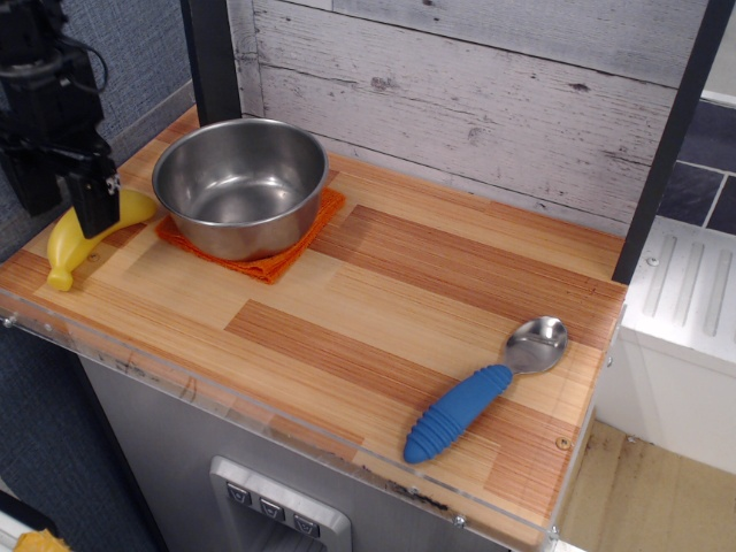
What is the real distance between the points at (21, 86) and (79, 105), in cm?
3.7
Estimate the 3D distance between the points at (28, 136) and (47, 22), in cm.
7.2
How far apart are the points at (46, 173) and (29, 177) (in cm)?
1.3
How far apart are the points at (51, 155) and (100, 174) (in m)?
0.047
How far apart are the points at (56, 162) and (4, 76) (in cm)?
6.3
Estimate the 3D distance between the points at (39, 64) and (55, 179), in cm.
10.4
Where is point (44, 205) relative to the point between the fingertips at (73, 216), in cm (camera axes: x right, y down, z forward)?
-2.3, -0.9, 0.8
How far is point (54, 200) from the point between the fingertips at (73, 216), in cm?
2.7
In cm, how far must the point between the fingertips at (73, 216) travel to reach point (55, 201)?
2.7
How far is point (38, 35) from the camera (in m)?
0.391
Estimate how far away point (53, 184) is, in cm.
48.2
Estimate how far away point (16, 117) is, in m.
0.421
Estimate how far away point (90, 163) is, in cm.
42.2
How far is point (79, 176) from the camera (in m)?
0.418
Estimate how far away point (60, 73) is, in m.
0.413
